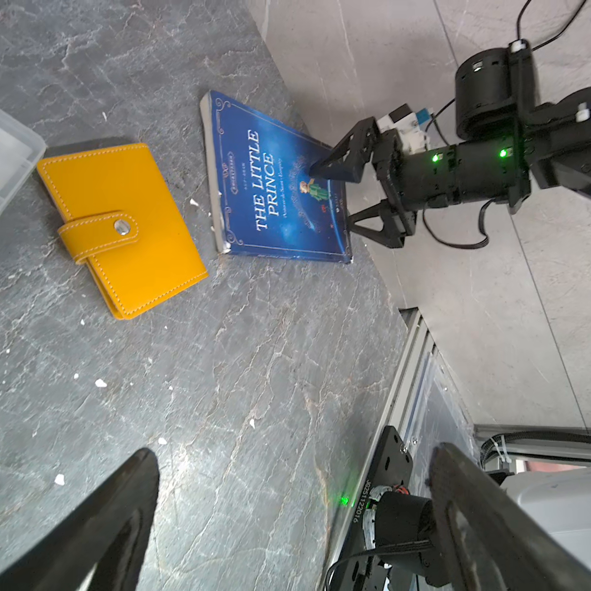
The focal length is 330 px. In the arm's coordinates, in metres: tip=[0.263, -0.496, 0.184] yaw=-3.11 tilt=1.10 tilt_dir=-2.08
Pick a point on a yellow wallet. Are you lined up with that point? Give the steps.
Yellow wallet: at (120, 225)
Spot straight below the gripper: (99, 452)
Error right in the picture ≈ -0.021 m (as if seen from straight overhead; perspective puts the point's pixel right of the landing spot)
Error up in the picture ≈ 0.131 m
Picture right, in the arm's axes = (cos(yaw), sin(yaw)) = (cos(-3.11), sin(-3.11)) = (-1.000, -0.032)
Picture up, in the arm's axes = (-sin(yaw), cos(yaw)) = (0.032, -1.000)
Move = error right * picture right + error up * picture up = -0.021 * (-1.000, -0.032) + 0.131 * (0.032, -1.000) = (0.025, -0.130) m
Goal = tip + move = (0.263, -0.496) + (0.025, -0.130) = (0.288, -0.626) m
Length of the move = sqrt(0.025^2 + (-0.130)^2) = 0.132 m
Lined up (within 0.02 m)? 0.132 >= 0.02, so no
